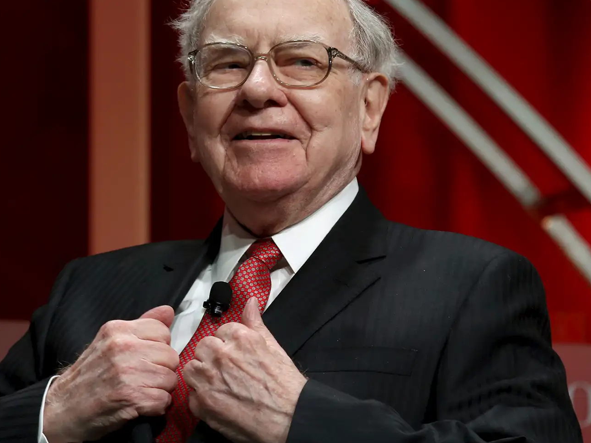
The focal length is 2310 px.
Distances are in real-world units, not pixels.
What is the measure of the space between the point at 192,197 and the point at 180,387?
3751 mm

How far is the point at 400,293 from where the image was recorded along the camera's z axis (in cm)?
350

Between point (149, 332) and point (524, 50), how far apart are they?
13.9ft

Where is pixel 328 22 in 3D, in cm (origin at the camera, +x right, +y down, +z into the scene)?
(5, -32, 373)

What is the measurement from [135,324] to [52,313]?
62cm

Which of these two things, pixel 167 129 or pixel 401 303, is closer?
pixel 401 303

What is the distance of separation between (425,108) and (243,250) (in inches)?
142

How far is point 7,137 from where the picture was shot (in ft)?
23.8

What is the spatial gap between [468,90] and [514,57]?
20 centimetres

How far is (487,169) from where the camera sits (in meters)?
7.30

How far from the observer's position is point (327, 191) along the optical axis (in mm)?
3821

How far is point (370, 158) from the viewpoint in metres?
7.28

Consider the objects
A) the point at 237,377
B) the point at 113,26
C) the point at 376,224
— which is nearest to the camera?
the point at 237,377

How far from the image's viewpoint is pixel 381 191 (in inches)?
284

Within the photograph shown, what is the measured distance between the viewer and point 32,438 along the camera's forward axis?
11.0ft

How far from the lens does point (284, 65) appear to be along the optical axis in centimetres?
369

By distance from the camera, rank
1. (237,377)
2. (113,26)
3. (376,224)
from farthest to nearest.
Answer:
(113,26) > (376,224) > (237,377)

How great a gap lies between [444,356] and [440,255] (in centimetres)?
33

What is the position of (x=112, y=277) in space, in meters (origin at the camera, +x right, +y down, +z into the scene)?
(-0.32, 0.10, 4.04)

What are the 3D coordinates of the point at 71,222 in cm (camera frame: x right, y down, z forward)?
(-70, 0, 726)

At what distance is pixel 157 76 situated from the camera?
7.22 metres

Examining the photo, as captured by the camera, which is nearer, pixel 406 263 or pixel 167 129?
pixel 406 263

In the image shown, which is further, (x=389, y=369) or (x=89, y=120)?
(x=89, y=120)
